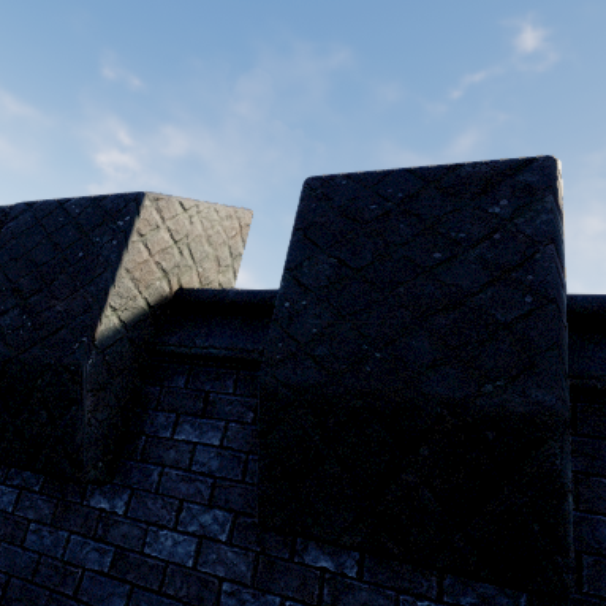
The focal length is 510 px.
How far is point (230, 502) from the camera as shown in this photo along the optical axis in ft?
9.72

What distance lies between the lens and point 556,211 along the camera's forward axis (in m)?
2.14

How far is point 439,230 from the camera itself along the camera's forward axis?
235cm

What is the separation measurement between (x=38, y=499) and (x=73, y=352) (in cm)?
111

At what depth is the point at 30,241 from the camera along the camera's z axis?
3766 mm

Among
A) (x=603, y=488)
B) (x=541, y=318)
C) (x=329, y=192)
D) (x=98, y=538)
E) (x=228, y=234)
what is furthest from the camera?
(x=228, y=234)

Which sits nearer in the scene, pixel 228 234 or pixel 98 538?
pixel 98 538

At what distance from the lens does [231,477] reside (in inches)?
118

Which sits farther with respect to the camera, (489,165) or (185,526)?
(185,526)

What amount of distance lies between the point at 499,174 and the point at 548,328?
776 millimetres

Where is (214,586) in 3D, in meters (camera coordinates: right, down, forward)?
(-0.44, 1.43, 2.85)

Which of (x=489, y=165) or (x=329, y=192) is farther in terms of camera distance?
(x=329, y=192)

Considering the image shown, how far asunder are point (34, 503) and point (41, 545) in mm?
273

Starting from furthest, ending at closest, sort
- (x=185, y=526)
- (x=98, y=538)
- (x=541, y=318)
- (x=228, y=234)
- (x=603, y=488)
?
(x=228, y=234) > (x=98, y=538) > (x=185, y=526) > (x=603, y=488) > (x=541, y=318)

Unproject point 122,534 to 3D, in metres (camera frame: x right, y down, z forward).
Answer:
(-1.02, 1.30, 3.21)

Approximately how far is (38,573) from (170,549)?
95cm

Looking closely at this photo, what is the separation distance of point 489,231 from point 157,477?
2.38 metres

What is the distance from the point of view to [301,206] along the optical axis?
2771 mm

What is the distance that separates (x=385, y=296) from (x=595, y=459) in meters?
1.15

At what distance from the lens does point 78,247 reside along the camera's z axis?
11.5ft

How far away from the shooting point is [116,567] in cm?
315

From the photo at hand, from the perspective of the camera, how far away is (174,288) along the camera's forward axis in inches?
147

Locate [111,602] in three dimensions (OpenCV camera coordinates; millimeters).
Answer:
(-1029, 1605, 3092)
